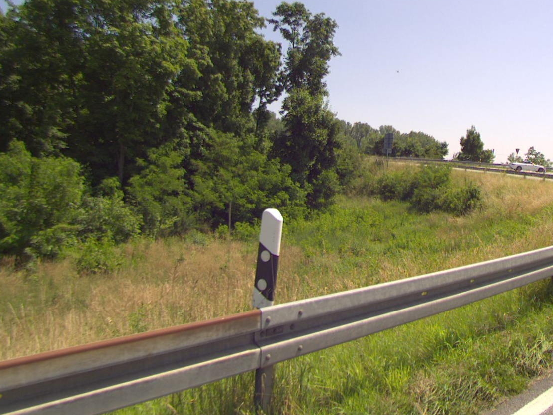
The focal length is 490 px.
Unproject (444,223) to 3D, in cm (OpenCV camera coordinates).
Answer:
(1282, 122, 3654)

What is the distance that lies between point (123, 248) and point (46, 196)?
3.93 meters

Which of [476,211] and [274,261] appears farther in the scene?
[476,211]

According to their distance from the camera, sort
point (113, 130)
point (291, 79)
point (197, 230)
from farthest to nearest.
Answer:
point (291, 79), point (113, 130), point (197, 230)

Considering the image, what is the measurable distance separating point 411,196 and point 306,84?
695 inches

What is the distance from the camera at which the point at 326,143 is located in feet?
132

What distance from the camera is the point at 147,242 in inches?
1000

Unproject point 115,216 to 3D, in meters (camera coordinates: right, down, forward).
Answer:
(-7.87, 0.39, 25.77)

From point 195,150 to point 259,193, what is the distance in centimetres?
620

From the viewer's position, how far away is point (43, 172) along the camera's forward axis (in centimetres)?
2314

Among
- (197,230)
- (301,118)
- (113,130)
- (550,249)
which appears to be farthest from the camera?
(301,118)

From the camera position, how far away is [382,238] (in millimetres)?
31620

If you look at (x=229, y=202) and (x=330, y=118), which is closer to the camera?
(x=229, y=202)

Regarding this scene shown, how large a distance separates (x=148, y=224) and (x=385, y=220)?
20.8 metres

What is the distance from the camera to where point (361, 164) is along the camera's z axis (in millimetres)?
67891

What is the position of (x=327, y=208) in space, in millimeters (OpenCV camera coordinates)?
(4677, 128, 43941)

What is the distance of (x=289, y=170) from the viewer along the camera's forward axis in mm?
34839

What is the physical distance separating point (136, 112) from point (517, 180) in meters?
28.4

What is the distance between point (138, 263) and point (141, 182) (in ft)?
20.4

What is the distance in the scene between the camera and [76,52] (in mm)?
31487

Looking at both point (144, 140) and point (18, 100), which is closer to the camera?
point (144, 140)

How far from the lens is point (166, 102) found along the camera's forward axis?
3306cm

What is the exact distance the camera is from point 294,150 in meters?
36.8
